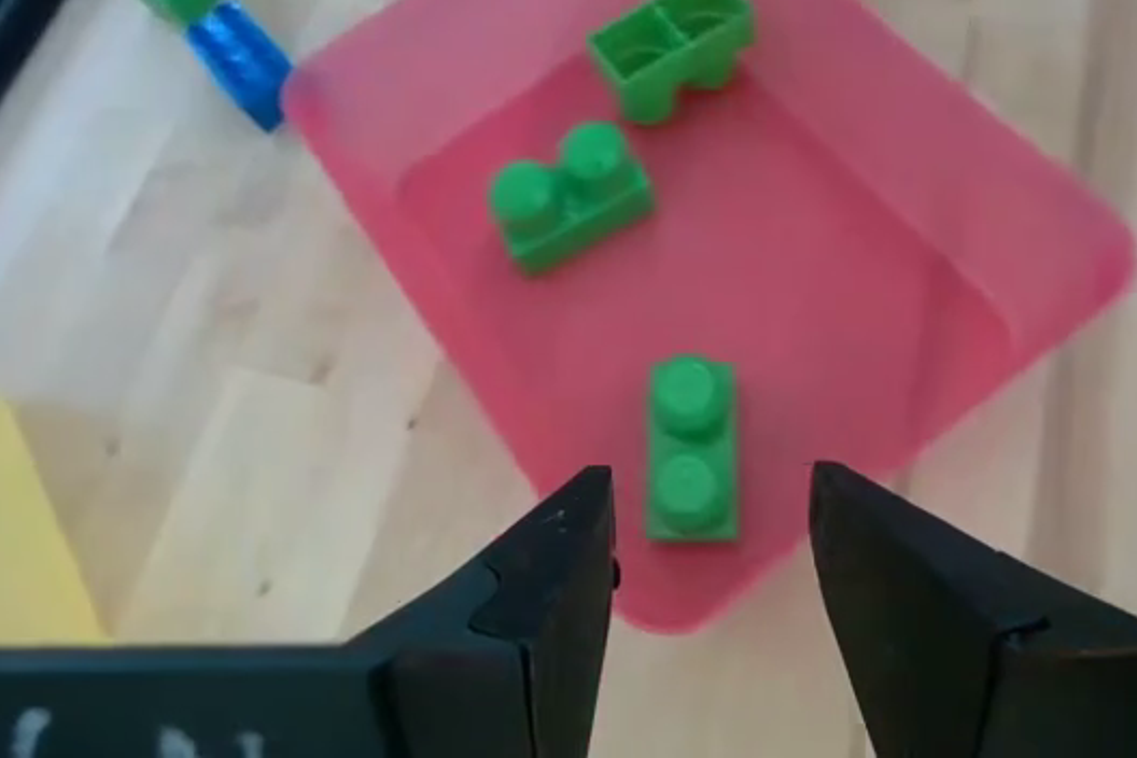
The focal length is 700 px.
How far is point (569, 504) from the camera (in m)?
0.087
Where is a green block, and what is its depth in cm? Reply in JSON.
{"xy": [690, 451], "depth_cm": 22.8}
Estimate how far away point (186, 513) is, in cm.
28.4
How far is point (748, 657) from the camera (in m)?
0.240
